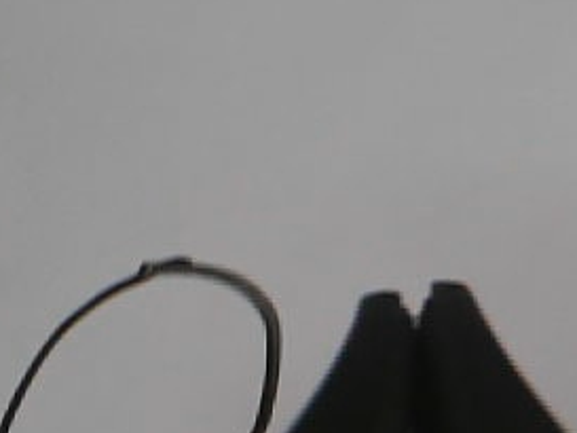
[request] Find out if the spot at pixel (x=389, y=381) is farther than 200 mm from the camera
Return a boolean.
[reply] False
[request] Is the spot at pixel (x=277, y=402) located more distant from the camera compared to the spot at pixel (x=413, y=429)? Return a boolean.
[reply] True
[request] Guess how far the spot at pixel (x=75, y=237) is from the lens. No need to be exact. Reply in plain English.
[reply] The spot at pixel (x=75, y=237) appears at a camera distance of 348 mm.
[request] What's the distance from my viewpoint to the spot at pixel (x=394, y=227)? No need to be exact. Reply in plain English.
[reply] The spot at pixel (x=394, y=227) is at a depth of 309 mm.
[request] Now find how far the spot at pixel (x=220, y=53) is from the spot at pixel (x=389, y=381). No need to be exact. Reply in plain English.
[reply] The segment joining the spot at pixel (x=389, y=381) and the spot at pixel (x=220, y=53) has a length of 271 mm.
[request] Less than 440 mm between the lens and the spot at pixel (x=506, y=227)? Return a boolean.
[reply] True
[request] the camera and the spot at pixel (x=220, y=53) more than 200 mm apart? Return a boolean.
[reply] True
